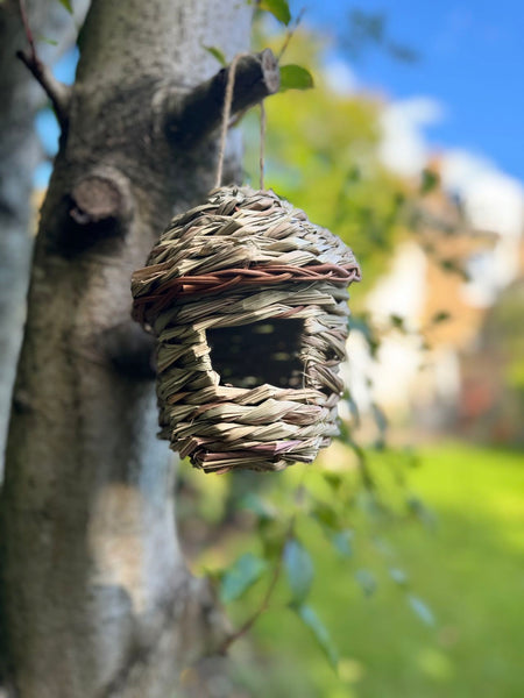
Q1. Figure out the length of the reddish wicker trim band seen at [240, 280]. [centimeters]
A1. 10.6

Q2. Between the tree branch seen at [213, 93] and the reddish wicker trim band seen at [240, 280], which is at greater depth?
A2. tree branch

